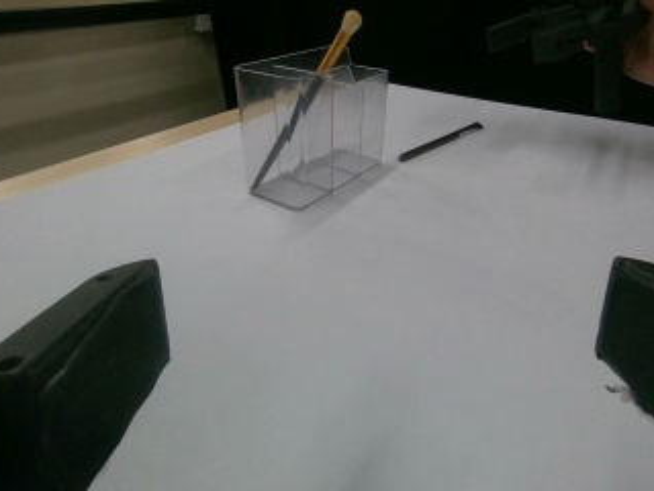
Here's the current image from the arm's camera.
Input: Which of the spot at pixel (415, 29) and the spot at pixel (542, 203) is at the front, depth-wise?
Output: spot at pixel (542, 203)
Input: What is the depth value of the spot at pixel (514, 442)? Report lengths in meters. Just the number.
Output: 0.182
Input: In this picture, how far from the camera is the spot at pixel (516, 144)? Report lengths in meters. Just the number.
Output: 0.470
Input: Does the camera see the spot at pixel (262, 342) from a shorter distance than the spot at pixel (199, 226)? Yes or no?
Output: yes
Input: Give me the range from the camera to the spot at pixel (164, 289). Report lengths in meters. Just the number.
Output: 0.270
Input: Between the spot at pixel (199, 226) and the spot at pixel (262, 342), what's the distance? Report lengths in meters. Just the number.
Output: 0.135
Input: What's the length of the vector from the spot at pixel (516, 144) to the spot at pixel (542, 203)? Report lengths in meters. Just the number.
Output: 0.135
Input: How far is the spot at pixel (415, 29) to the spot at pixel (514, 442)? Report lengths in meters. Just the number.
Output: 1.004
